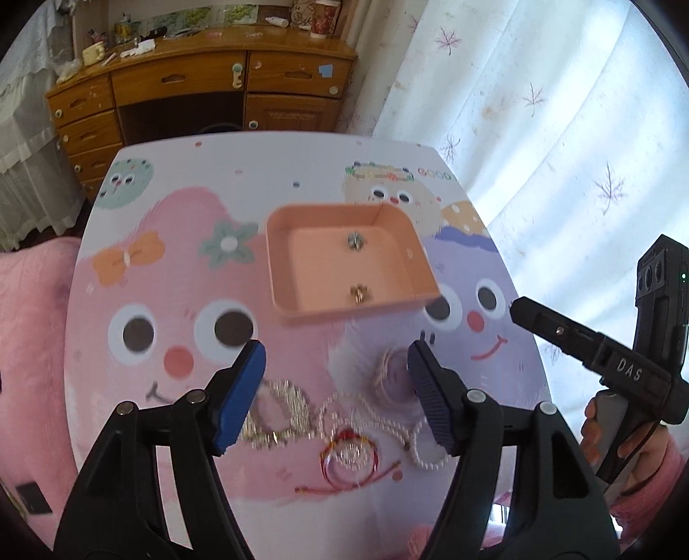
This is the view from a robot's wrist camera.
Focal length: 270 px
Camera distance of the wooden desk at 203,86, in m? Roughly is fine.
0.65 metres
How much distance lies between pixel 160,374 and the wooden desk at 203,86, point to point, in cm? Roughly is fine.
89 centimetres
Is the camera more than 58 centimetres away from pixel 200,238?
no
